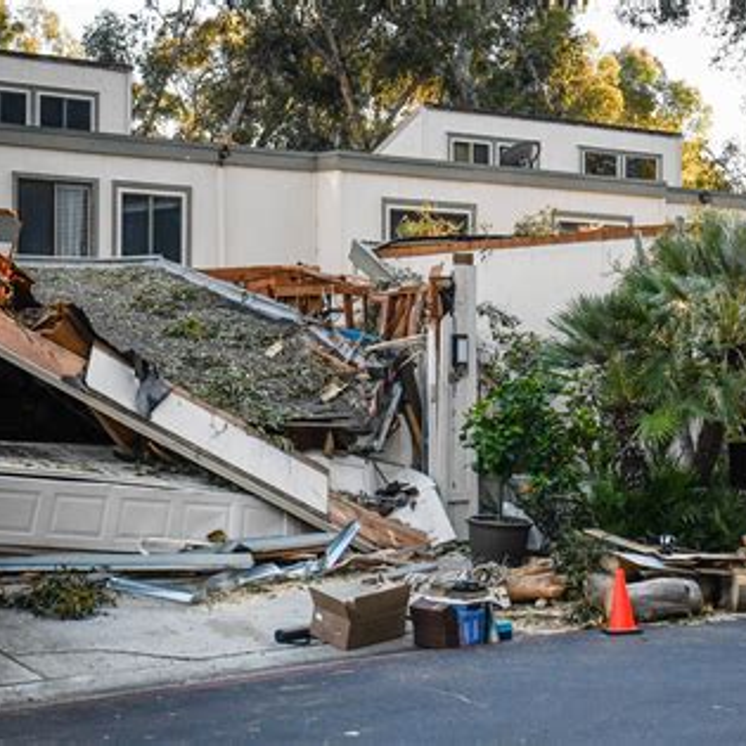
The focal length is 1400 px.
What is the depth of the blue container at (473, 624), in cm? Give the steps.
Opposite edges: (473, 603), (473, 646)
True size ≈ 31.0 cm
Size in pixels = 646 - 603 = 43 px
Depth = focal length * true size / size in pixels = 1400 * 31.0 / 43 = 1009.3 cm
